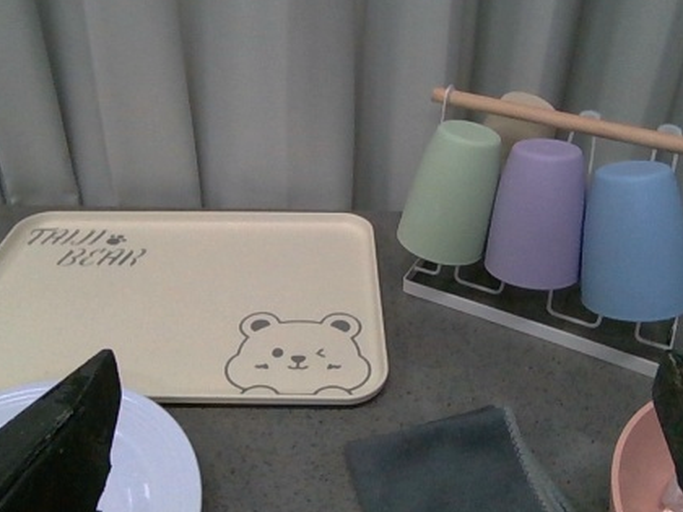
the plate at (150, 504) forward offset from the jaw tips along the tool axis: 17.5 cm
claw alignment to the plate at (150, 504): Left 11.1 cm, down 27.4 cm
